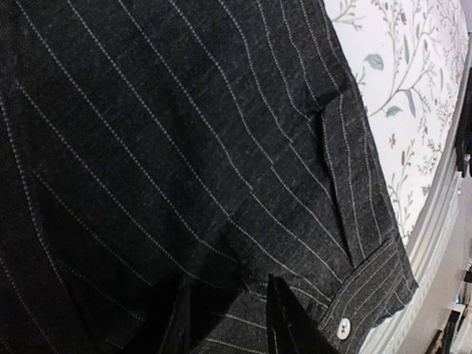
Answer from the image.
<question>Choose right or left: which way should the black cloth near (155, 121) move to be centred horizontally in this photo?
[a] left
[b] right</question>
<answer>[b] right</answer>
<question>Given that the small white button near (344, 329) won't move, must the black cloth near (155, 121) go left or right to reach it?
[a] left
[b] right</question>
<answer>[b] right</answer>
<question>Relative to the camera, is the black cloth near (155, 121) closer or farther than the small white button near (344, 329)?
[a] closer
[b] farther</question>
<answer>[a] closer</answer>
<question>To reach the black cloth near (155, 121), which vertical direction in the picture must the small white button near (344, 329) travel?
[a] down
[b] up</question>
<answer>[b] up</answer>
